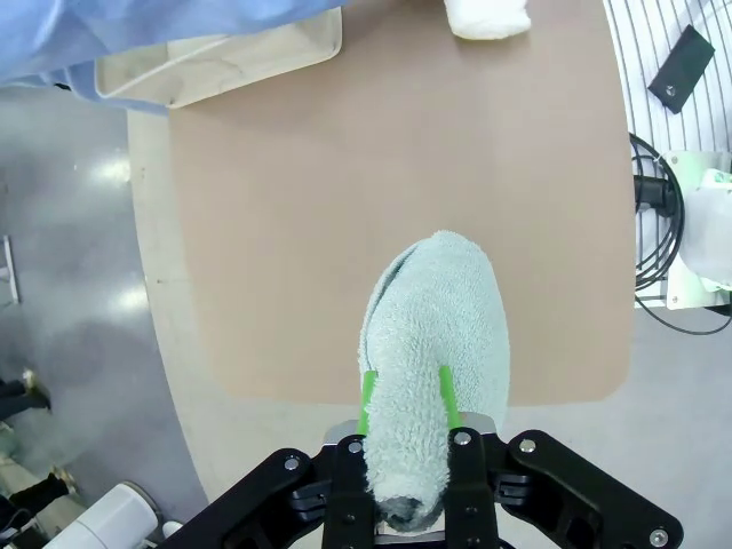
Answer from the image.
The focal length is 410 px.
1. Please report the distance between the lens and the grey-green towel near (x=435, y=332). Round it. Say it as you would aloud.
Sixteen centimetres.
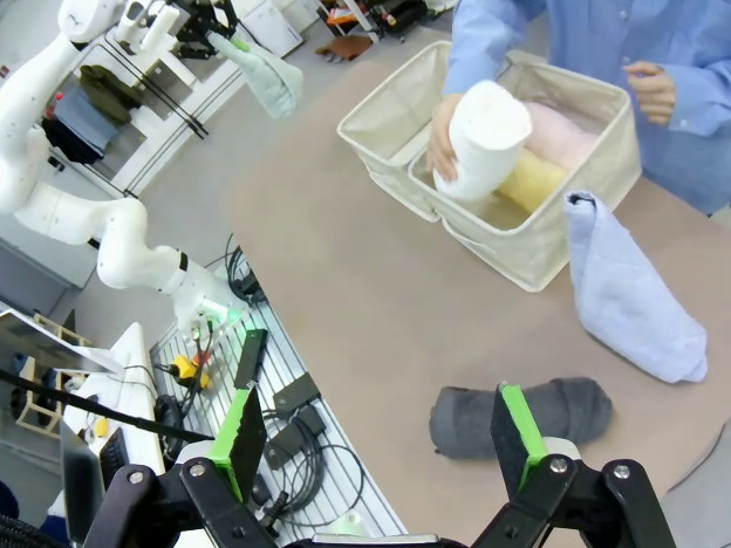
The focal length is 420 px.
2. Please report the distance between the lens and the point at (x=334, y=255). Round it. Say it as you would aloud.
Seventy-nine centimetres.
